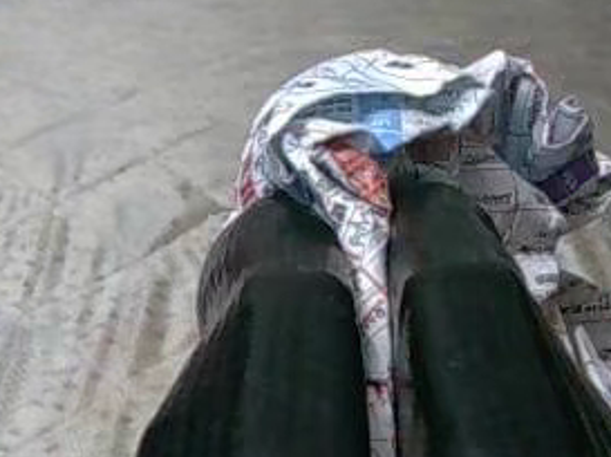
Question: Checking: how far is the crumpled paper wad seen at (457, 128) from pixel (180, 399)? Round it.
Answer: about 5 cm

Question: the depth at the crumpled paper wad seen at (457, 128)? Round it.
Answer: about 10 cm

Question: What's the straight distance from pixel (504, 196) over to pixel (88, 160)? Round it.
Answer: about 71 cm

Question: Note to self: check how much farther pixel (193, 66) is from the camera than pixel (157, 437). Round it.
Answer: about 85 cm

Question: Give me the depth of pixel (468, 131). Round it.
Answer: about 10 cm

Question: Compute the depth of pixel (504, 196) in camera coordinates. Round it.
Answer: about 11 cm

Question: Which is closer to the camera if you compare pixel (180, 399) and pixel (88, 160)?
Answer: pixel (180, 399)

